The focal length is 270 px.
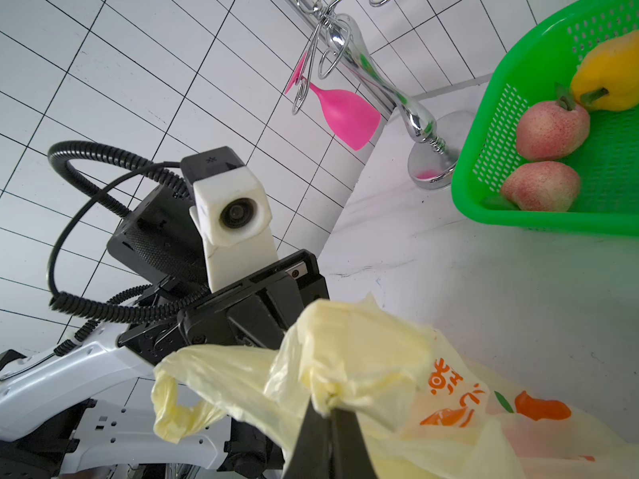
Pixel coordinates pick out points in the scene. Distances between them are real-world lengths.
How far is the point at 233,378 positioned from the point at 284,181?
2.029 feet

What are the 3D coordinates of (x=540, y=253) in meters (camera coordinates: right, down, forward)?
(0.272, 0.016, 0.316)

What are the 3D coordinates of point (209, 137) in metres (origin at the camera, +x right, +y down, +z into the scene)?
(-0.248, -0.216, 0.617)

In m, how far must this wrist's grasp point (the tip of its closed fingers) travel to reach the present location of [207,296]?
0.125

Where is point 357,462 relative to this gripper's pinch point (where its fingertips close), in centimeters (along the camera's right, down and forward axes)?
(0.4, -0.4, -3.6)

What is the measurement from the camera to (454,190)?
341 millimetres

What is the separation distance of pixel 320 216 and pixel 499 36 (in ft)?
1.692

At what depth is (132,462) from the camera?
0.383 metres

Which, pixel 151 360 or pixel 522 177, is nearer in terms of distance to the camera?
pixel 151 360

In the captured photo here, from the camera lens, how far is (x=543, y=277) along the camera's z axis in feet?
0.995

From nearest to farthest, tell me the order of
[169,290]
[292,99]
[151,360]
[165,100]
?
1. [169,290]
2. [151,360]
3. [165,100]
4. [292,99]

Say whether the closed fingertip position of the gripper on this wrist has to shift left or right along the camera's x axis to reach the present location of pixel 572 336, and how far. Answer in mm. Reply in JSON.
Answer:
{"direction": "right", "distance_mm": 255}

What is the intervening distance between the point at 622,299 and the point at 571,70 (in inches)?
10.82

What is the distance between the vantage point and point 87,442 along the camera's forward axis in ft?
1.137

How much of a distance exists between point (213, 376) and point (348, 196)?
0.707 m

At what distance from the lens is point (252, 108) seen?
0.640 m

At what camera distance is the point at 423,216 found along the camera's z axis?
1.623 feet

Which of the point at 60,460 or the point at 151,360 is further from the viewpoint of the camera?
the point at 60,460

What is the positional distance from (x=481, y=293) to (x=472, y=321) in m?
0.037

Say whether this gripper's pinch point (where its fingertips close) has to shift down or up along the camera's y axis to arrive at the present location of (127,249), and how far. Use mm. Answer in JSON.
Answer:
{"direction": "up", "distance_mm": 43}

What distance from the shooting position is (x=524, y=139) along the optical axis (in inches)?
12.80

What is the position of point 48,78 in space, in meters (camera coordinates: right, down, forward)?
(-0.477, -0.266, 0.494)

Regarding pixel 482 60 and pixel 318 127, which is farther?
pixel 318 127

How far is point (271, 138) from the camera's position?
0.671 metres

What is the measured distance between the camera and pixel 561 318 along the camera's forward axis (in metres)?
0.275

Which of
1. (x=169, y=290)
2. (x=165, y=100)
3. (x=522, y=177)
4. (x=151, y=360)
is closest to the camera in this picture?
(x=169, y=290)

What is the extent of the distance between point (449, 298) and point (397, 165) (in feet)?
1.128
